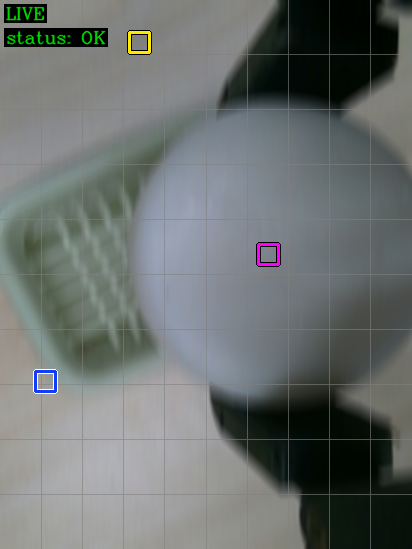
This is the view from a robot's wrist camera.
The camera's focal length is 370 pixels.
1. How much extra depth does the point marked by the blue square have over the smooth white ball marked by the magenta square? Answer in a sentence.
The depth of the point marked by the blue square exceeds that of the smooth white ball marked by the magenta square by 108 mm.
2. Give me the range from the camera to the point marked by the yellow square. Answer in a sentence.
The z-distance from the camera to the point marked by the yellow square is 178 mm.
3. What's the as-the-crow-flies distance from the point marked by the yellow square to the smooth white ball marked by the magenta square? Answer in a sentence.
Taking depth into account, the point marked by the yellow square and the smooth white ball marked by the magenta square are 157 mm apart.
